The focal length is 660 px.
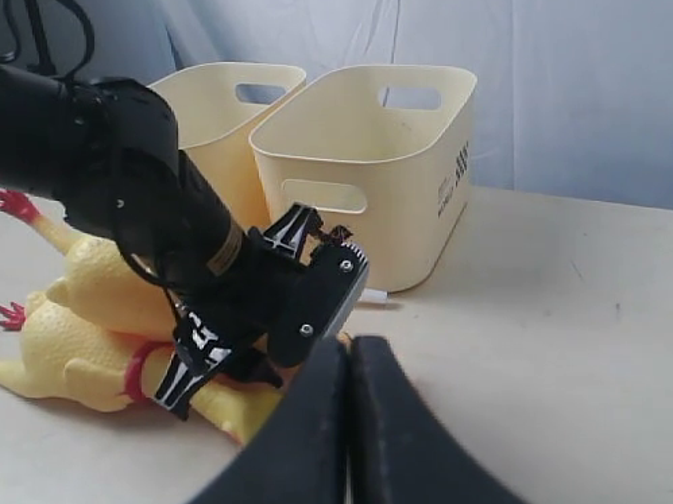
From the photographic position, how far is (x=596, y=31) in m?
0.737

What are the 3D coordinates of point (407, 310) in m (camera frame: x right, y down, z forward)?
(0.064, 0.053, 0.602)

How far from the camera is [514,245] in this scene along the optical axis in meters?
0.666

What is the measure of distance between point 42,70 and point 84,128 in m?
1.034

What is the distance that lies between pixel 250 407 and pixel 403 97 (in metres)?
0.465

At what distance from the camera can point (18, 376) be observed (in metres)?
0.558

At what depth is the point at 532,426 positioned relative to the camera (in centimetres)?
47.7

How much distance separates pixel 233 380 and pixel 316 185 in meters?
0.185

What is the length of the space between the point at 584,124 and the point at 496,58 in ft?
0.442

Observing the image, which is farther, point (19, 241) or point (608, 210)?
point (19, 241)

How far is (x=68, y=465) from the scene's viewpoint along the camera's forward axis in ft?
1.637

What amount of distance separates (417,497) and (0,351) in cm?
63.6

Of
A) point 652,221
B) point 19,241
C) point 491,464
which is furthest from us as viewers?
point 19,241

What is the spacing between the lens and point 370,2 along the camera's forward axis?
0.873m

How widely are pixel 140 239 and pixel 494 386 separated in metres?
0.298

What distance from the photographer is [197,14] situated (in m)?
1.093

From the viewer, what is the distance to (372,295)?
0.613 metres

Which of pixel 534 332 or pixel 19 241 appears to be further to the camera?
pixel 19 241

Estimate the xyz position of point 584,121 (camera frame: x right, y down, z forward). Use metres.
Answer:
(0.303, -0.159, 0.802)

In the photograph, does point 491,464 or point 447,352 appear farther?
point 447,352

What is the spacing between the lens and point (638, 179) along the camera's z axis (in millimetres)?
811

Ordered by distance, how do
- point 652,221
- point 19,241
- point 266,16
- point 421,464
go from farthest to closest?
point 266,16 > point 19,241 > point 652,221 > point 421,464

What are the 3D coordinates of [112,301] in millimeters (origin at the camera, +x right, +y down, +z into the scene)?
(-160, 35, 484)
